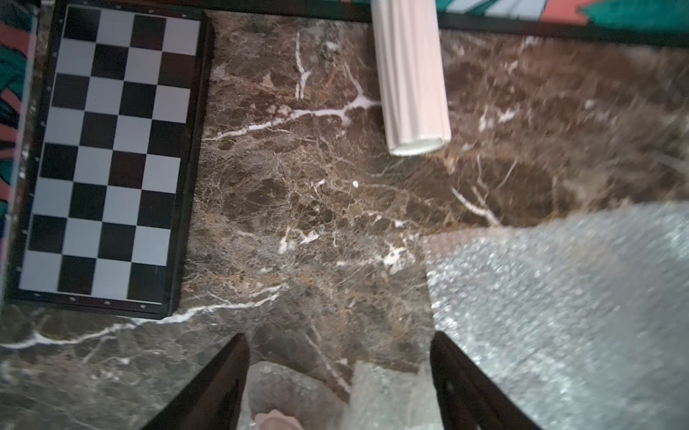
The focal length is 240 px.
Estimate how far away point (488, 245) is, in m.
0.259
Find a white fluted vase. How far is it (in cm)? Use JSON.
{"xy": [405, 20], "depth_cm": 22.0}
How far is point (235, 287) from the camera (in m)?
0.252
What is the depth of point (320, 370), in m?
0.248
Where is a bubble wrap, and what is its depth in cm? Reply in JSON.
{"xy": [561, 302], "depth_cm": 25.6}
